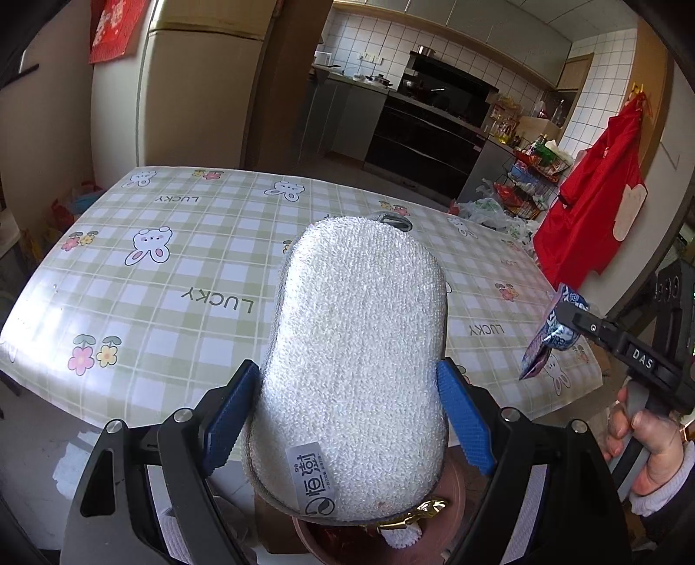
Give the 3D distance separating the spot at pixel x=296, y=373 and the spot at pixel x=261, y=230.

My estimate is 373 mm.

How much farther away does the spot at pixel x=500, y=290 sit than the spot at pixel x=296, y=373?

417 mm more distance.

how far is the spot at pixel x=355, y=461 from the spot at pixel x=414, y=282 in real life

Somewhere around 87 mm.

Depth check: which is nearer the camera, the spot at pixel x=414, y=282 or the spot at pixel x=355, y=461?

The spot at pixel x=355, y=461, it seems.

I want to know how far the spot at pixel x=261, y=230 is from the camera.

I'd say 428 mm.

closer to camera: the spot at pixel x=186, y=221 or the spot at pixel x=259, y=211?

Pretty sure it's the spot at pixel x=186, y=221.

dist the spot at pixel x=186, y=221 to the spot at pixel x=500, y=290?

I'd say 638 mm.

